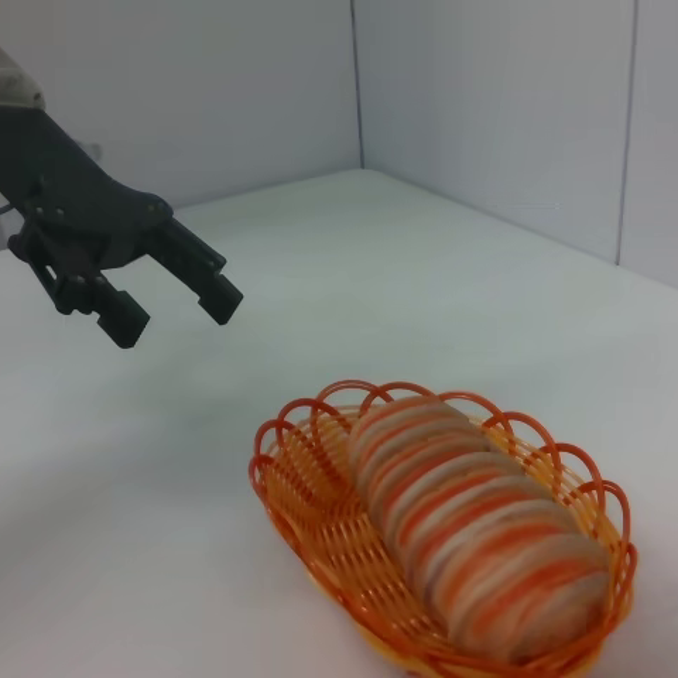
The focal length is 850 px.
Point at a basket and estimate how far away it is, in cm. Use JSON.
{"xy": [297, 469], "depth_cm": 39.8}
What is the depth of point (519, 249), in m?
0.693
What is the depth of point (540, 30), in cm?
64.7
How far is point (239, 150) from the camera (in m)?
0.899
